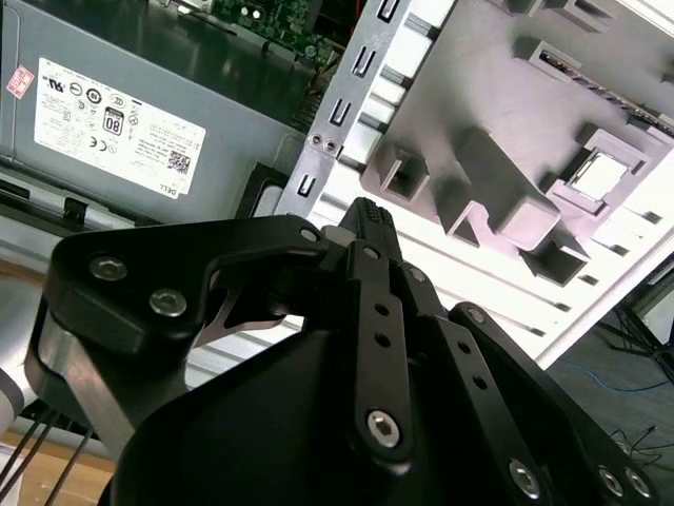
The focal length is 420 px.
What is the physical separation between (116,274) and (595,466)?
0.315 ft

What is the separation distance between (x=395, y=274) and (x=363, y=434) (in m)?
0.07

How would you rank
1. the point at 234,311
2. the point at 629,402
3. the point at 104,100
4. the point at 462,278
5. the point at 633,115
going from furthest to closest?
1. the point at 629,402
2. the point at 462,278
3. the point at 633,115
4. the point at 104,100
5. the point at 234,311

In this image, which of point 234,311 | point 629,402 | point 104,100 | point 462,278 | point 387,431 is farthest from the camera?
point 629,402

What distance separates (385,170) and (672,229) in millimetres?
284

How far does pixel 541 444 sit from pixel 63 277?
0.327 feet

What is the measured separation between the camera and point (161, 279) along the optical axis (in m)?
0.08

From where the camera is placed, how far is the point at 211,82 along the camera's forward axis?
196 mm

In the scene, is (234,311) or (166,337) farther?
(234,311)

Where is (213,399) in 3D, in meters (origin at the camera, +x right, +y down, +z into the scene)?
(-0.019, 0.023, 0.064)

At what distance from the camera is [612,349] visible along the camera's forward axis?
1578mm

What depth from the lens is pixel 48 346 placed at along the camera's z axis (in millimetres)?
79

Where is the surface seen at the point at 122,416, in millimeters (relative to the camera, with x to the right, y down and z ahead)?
(-34, 26, 65)

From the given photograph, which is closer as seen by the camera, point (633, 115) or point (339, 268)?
point (339, 268)

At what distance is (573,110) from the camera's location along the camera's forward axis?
0.33 m

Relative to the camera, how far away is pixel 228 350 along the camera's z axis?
0.50 m

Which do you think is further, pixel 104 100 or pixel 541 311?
pixel 541 311

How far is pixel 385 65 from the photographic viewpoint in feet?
1.07

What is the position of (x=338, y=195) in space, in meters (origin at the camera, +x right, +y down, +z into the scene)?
(0.002, -0.051, 0.385)

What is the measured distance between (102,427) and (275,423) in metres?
0.03

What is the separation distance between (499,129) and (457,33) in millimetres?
83

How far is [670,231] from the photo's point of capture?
38.8 cm

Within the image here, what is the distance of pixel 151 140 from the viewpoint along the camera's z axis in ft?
0.66
